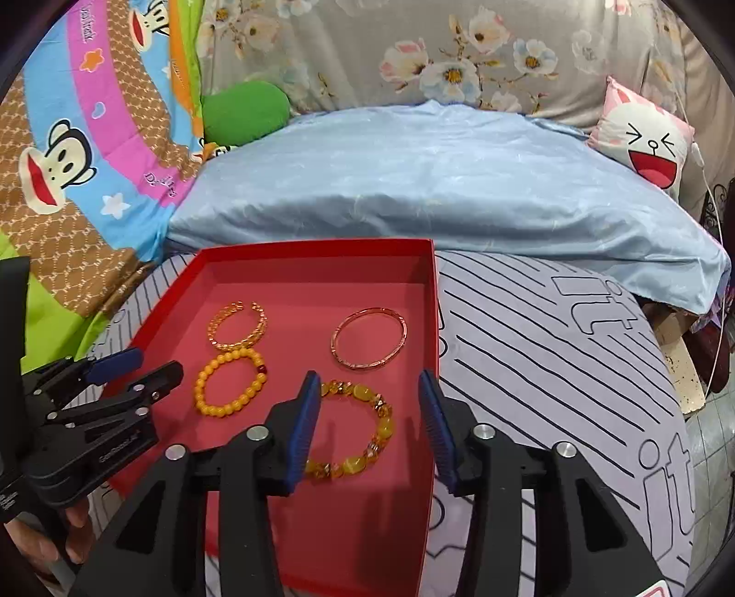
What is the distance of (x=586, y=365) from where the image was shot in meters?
0.174

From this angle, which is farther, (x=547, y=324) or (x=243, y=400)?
(x=547, y=324)

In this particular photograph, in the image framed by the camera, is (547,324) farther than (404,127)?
No

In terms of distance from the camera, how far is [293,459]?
72mm

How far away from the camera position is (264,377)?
0.654 ft

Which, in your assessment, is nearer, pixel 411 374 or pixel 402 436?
pixel 402 436

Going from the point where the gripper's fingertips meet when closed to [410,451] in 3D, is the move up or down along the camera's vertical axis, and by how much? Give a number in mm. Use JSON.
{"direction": "down", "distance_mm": 49}

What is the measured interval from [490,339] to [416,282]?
0.085m

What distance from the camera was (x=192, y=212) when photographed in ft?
1.296

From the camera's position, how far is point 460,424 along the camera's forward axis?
0.083 m

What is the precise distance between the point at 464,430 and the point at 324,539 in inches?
4.43

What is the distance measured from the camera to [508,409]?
164 millimetres

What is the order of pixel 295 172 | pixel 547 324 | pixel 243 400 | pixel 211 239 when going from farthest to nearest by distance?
pixel 295 172 > pixel 211 239 > pixel 547 324 > pixel 243 400

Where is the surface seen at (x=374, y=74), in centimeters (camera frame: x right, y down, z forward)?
(1.9, -84.7, 76.7)

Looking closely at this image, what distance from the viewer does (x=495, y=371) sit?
0.186 m

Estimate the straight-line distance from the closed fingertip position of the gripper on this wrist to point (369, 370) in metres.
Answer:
0.071

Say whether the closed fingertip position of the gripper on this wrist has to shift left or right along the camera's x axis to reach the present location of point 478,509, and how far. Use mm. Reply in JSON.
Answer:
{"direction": "right", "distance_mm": 25}

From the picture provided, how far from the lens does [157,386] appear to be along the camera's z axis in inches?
5.25

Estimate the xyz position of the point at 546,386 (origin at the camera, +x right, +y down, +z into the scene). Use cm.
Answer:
(12.7, 5.5, 17.0)

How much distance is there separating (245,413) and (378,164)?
0.407m

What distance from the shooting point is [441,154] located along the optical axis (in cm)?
44.9

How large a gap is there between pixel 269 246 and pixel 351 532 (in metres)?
0.238

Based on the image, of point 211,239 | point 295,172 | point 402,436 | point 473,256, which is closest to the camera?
point 402,436

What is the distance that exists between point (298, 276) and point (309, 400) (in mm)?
188

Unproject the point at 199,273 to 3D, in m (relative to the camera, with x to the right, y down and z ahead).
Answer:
(-0.181, -0.039, 0.264)

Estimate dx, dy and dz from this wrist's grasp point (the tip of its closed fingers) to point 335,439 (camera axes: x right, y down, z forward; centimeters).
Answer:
(-2.3, 4.5, 3.6)

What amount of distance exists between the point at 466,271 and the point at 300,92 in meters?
1.048
